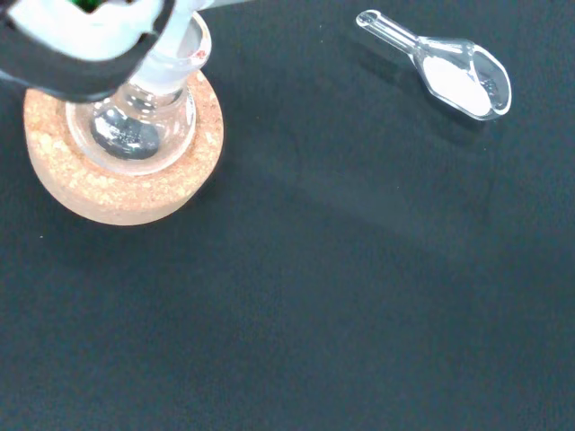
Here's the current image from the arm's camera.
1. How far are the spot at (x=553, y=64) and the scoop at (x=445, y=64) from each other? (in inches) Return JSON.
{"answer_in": 4.2}
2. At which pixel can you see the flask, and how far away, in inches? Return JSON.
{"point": [135, 131], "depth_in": 8.4}
